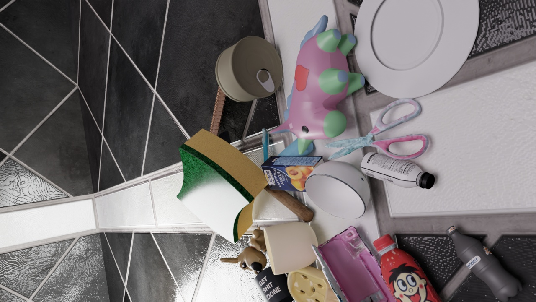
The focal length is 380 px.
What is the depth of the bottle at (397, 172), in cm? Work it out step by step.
Opposite edges: (362, 159), (434, 183)
Real span across the line of sight ≈ 12.0 cm
Apparent span = √((434 − 362)² + (183 − 159)²) = 76 px
Depth = focal length × real span / apparent span = 380 × 12.0 / 76 = 60.0 cm
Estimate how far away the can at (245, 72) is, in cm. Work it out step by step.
Opposite edges: (215, 69), (282, 69)
Real span across the line of sight ≈ 14.5 cm
Apparent span = 282 − 215 = 67 px
Depth = focal length × real span / apparent span = 380 × 14.5 / 67 = 82.2 cm
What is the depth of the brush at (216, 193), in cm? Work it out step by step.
Opposite edges: (179, 150), (253, 210)
Real span across the line of sight ≈ 22.2 cm
Apparent span = √((253 − 179)² + (210 − 150)²) = 95 px
Depth = focal length × real span / apparent span = 380 × 22.2 / 95 = 88.8 cm
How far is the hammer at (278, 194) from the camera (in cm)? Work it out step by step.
Opposite edges: (219, 135), (311, 221)
Real span across the line of sight ≈ 29.1 cm
Apparent span = √((311 − 219)² + (221 − 135)²) = 126 px
Depth = focal length × real span / apparent span = 380 × 29.1 / 126 = 87.8 cm
